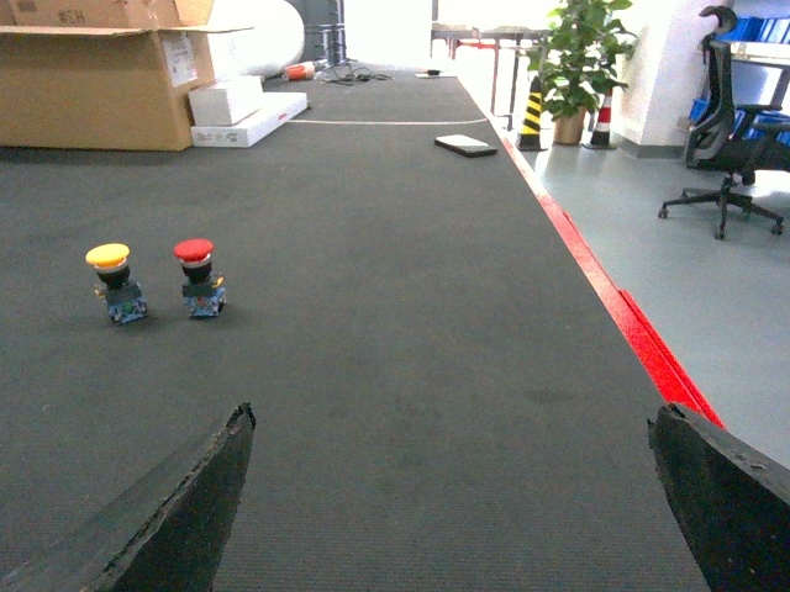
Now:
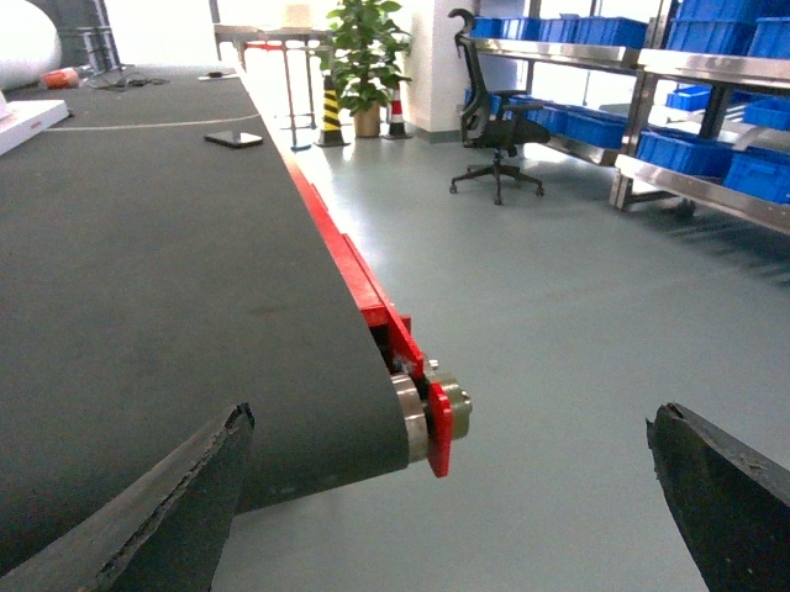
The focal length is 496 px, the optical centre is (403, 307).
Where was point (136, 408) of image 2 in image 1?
[404, 522]
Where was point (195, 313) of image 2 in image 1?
[458, 380]
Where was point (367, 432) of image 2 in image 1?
out of view
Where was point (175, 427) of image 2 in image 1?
[458, 573]
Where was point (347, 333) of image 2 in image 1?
hidden
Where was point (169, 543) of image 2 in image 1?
on the gripper
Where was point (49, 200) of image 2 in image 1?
[293, 198]
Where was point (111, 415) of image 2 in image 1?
[375, 523]
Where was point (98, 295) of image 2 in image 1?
[346, 328]
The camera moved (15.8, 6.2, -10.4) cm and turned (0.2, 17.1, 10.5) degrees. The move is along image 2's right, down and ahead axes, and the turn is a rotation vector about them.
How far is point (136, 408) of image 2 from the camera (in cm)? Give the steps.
Same point in image 1: (404, 522)
Lens distortion: small
With the camera's turn undone = (404, 522) rotated by (-0.2, -17.1, -10.5) degrees = (294, 541)
Parallax in x = 294 - 136 = 158 px
Pixels from centre = 294 - 403 = -109 px
Depth = (focal length * move right - pixels from centre * move ahead) / parallax = (496 * 15.8 - (-109) * (-10.4)) / 158 = (7836.8 - 1133.6) / 158 = 6703.2 / 158 = 42.4 cm
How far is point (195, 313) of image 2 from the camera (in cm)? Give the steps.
Same point in image 1: (458, 380)
Lens distortion: small
With the camera's turn undone = (458, 380) rotated by (-0.2, -17.1, -10.5) degrees = (322, 385)
Parallax in x = 322 - 195 = 127 px
Pixels from centre = 322 - 403 = -81 px
Depth = (focal length * move right - pixels from centre * move ahead) / parallax = (496 * 15.8 - (-81) * (-10.4)) / 127 = (7836.8 - 842.4) / 127 = 6994.4 / 127 = 55.1 cm
